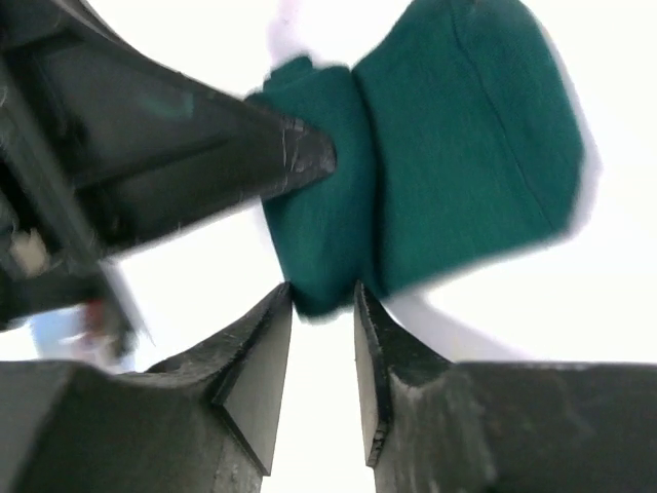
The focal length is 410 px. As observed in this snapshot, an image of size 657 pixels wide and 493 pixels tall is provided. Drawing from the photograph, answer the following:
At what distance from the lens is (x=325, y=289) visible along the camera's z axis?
14.4cm

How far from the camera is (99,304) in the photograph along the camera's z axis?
38.0 cm

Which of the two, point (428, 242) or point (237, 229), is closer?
point (428, 242)

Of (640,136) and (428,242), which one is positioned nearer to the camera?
(640,136)

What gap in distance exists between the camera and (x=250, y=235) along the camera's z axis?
0.218 meters

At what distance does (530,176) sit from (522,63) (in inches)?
1.23

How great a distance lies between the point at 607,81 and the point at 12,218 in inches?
6.21

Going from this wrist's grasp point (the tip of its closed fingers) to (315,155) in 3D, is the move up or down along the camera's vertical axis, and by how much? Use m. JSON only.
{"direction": "up", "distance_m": 0.048}

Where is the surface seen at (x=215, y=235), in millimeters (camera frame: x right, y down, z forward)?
(-74, -5, 244)

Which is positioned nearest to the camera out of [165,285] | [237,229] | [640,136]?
[640,136]

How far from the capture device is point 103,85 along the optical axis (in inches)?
4.44

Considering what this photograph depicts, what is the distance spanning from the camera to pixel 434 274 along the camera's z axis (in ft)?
0.460

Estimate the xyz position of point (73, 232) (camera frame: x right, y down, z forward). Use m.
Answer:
(-0.072, -0.003, 0.109)

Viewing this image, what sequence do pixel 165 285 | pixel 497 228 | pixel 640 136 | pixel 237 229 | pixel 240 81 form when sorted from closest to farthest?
pixel 640 136
pixel 497 228
pixel 240 81
pixel 237 229
pixel 165 285

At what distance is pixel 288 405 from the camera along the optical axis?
0.718 ft

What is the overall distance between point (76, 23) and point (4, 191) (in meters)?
0.048

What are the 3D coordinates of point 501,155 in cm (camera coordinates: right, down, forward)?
(4.9, -2.6, 11.9)

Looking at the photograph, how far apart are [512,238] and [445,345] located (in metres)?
0.049

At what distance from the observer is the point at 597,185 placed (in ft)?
0.355

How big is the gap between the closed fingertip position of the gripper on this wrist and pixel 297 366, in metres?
0.076

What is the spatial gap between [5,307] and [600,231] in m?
0.439

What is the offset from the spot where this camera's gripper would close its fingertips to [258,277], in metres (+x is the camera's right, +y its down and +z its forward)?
(-0.037, 0.000, 0.071)

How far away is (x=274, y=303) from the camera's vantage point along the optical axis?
0.119m

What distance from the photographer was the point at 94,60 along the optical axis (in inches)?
4.39

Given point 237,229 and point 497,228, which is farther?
point 237,229

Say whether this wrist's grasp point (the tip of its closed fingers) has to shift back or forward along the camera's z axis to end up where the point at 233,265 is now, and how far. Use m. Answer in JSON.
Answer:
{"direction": "forward", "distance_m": 0.085}

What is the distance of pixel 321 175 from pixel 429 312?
0.211ft
